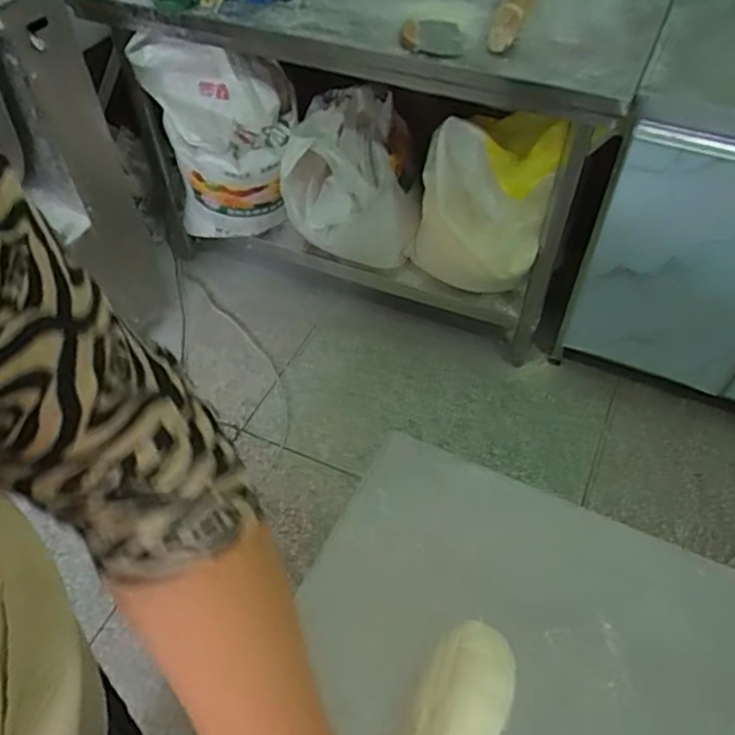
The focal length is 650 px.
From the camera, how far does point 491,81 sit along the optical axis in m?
1.112

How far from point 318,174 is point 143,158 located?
2.169 feet

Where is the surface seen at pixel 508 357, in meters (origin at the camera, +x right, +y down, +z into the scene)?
(0.360, -0.025, 1.649)

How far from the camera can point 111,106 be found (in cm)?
166.2

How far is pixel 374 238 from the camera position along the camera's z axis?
1.545 m

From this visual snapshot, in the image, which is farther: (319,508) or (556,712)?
(319,508)

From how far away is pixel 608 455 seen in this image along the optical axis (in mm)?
1481

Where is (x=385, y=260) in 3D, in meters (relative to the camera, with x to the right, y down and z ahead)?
(0.043, -0.264, 1.589)

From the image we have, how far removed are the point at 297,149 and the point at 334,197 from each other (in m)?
0.126

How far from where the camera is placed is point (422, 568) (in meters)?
0.529

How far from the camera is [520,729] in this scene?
1.519 ft

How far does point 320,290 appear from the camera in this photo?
174.2 centimetres

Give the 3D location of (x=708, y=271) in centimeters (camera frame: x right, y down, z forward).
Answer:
(68.5, -19.3, 129.8)

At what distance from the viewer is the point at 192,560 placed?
0.995 ft

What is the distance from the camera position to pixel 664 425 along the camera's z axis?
1508mm

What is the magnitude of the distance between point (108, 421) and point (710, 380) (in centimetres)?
150.6

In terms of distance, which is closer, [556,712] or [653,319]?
[556,712]

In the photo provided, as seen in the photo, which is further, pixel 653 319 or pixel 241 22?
pixel 653 319

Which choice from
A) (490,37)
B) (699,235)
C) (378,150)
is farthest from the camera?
(378,150)

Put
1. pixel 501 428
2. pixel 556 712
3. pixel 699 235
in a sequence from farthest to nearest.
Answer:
pixel 501 428, pixel 699 235, pixel 556 712

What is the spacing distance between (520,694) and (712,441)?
121.0 centimetres

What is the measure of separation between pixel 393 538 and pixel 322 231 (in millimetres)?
1052

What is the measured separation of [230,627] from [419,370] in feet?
4.548
